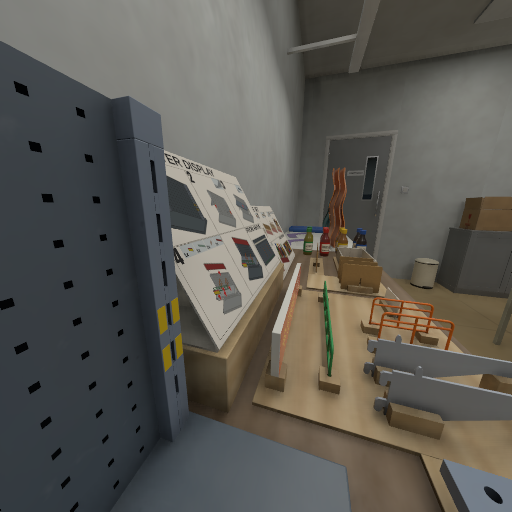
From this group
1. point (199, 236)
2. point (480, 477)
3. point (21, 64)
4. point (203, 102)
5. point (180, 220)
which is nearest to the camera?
point (21, 64)

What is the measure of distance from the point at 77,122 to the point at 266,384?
1.097 ft

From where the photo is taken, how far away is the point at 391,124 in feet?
8.486

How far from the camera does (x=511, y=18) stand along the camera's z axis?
1848 mm

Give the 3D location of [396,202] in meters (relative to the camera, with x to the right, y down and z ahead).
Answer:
(1.995, -0.760, 2.768)

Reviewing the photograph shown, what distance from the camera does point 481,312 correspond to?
202.8 centimetres

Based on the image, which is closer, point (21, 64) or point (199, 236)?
point (21, 64)

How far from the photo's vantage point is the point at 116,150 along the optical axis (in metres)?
0.138

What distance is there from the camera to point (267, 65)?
101.9 cm

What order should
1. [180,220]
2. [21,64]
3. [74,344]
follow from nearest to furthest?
[21,64] < [74,344] < [180,220]

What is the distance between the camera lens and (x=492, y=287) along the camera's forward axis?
2347 mm

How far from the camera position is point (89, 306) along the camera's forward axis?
0.129m

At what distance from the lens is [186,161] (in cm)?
37.4

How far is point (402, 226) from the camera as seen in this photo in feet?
9.228

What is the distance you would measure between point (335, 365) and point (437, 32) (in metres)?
3.459

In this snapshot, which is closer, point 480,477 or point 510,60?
point 480,477

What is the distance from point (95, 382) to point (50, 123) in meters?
0.174

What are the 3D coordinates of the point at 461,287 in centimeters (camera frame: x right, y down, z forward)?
(256.4, 39.3, 243.1)

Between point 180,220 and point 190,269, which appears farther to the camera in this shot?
point 180,220

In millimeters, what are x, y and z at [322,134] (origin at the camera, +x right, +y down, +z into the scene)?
(969, -1771, 2841)

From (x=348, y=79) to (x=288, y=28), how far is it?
1688 millimetres

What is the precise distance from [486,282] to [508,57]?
252.7 cm

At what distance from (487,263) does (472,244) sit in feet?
0.954
